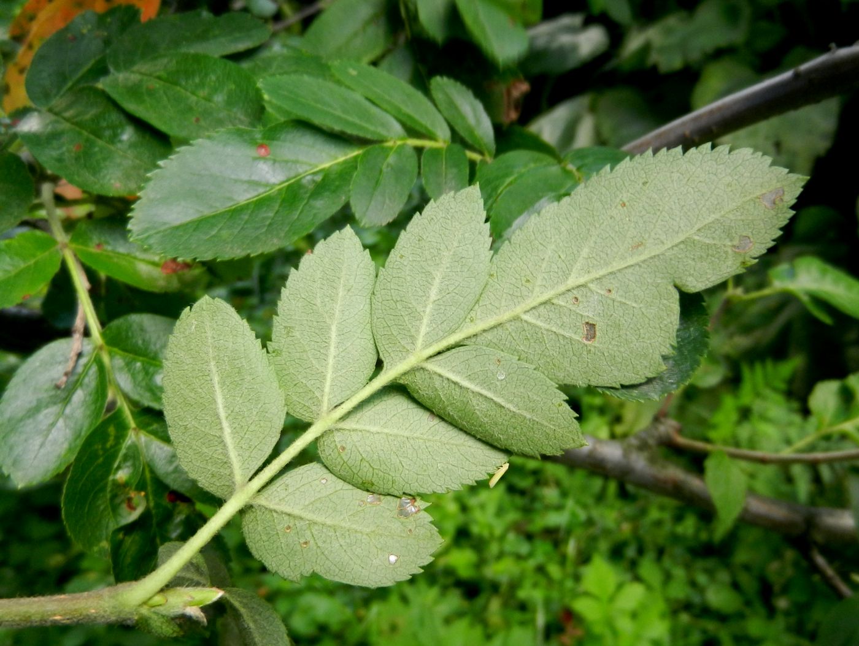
I'm trying to figure out if the green leaflet located at 628,263 or the green stem located at 84,298 is closer to the camera. Which?
The green leaflet
I'm trying to figure out if the thin twig located at 74,345 or pixel 604,281 is closer to the camera. Which?
Pixel 604,281
I'm trying to figure out if pixel 469,430 or pixel 119,260 is closer to the camera. Which?
Pixel 469,430
need distance the green leaflet located at 628,263 to the thin twig located at 74,345
Report lengths in cm.
14.1 cm
At what distance from the camera does pixel 463,328 appear? Report lengths in cm.
16.0 cm
Distance, pixel 463,328 to the green stem located at 84,298? Report lengths in cm.
11.1 cm
Report the point-to-point distance between pixel 119,260 and pixel 469,430. Report lengths in cm.
11.4 cm
